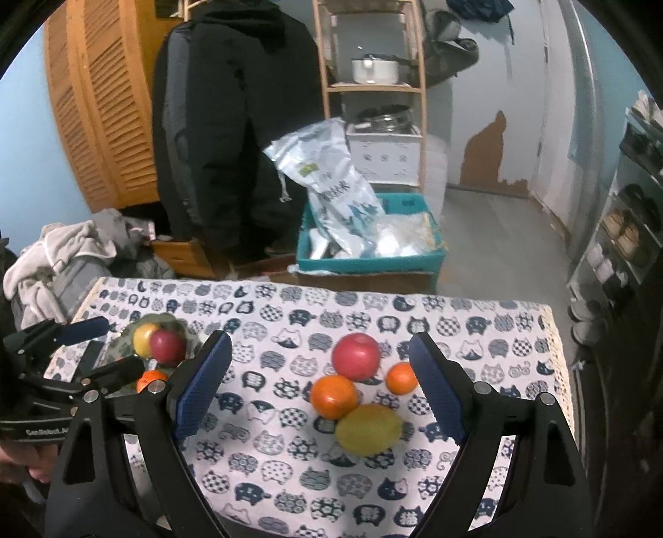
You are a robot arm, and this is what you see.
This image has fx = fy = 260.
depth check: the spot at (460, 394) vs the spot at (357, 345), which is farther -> spot at (357, 345)
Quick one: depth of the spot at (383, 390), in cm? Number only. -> 34.3
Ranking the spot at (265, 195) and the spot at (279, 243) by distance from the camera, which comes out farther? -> spot at (279, 243)
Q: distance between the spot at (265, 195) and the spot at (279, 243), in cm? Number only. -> 34.2
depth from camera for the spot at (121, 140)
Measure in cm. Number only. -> 63.3
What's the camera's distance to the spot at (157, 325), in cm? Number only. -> 41.5
